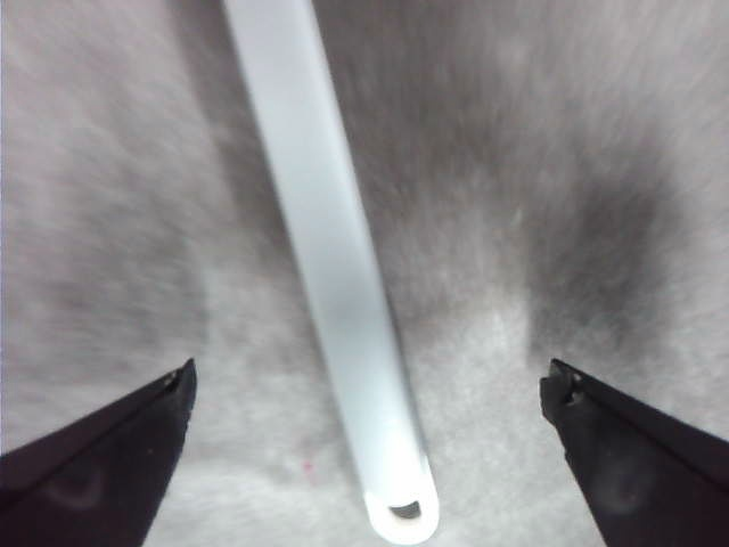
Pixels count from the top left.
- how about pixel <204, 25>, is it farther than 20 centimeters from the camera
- nope
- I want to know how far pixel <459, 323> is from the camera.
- Depth: 15.0 centimeters.
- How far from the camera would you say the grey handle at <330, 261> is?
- Close to 13.4 centimeters.
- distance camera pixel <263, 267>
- Pixel <263, 267> sits about 14.7 centimeters away.
